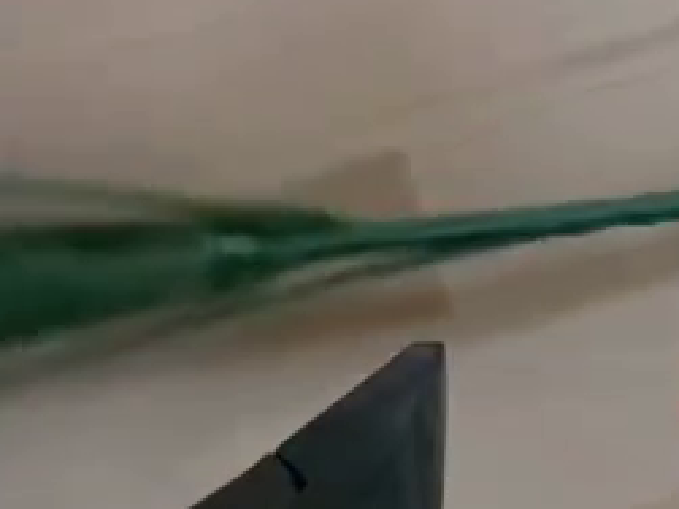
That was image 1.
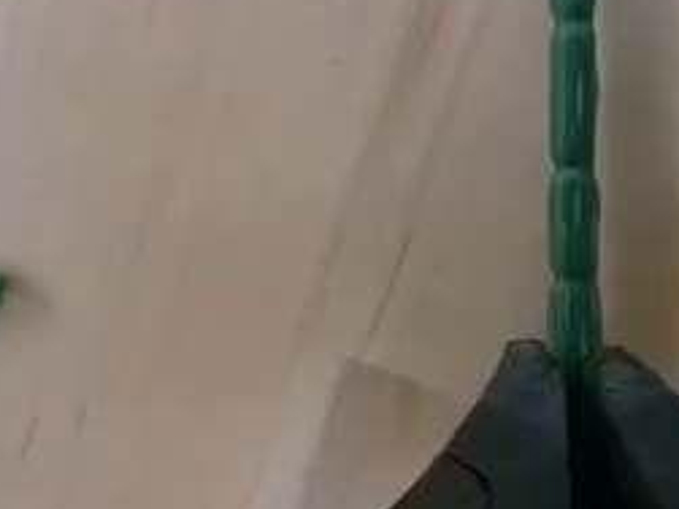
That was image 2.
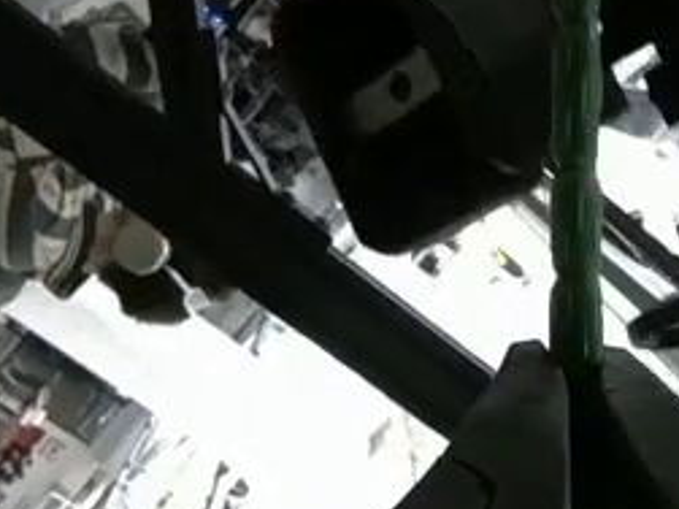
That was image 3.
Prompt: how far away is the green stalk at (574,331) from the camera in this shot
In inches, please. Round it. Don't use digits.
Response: Four inches

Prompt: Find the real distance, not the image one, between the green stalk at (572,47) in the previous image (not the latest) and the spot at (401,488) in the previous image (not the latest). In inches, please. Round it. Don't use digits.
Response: Two inches

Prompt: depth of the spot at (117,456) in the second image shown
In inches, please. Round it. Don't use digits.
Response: Four inches

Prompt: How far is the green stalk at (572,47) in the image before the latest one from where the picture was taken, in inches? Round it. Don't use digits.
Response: Three inches

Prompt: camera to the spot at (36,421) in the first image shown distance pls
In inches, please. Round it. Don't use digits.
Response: Six inches

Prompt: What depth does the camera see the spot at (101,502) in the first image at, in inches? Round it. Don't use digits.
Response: Six inches

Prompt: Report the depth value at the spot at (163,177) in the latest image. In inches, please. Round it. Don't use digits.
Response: Fifteen inches

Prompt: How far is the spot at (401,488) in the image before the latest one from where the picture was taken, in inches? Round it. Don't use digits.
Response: Four inches

